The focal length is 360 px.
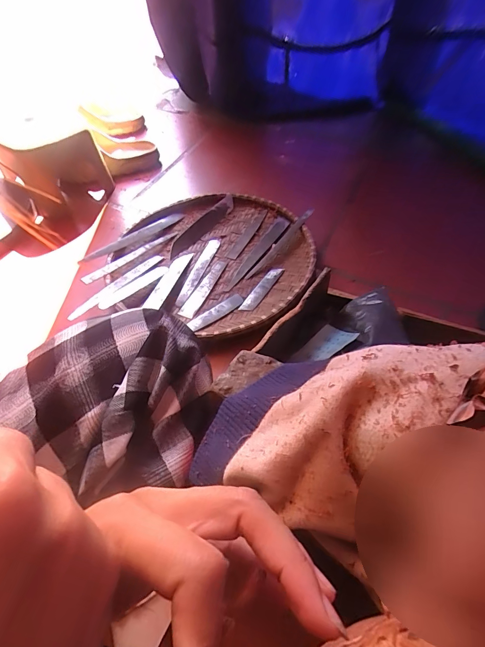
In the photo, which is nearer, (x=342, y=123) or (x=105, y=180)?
(x=105, y=180)

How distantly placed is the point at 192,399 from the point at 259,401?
0.083 m

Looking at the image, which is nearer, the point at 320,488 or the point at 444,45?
the point at 320,488

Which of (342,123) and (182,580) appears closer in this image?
(182,580)

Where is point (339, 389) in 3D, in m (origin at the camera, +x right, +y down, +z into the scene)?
(0.065, 0.044, 0.237)

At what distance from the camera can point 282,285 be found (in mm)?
553

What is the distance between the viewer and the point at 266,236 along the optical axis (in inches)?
24.80

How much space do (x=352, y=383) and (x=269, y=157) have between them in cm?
75.7

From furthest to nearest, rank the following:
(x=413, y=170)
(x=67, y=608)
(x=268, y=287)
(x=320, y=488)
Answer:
1. (x=413, y=170)
2. (x=268, y=287)
3. (x=320, y=488)
4. (x=67, y=608)

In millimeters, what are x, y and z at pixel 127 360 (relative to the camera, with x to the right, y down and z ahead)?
(-107, 34, 331)

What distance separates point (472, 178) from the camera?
804 mm

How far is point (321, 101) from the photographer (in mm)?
825

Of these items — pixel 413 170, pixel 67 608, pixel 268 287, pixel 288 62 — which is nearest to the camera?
pixel 67 608

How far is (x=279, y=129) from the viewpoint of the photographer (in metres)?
0.848

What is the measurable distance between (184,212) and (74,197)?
0.239 m

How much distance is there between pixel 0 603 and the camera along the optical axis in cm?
7.9

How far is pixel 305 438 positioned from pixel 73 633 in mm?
164

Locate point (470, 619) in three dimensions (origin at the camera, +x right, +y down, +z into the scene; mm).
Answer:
(87, 113, 136)

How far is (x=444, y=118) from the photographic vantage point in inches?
29.51

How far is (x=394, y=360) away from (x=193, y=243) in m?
0.467

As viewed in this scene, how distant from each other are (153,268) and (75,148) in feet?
1.006

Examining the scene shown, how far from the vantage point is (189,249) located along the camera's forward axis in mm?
624

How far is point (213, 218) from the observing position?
66.7 cm
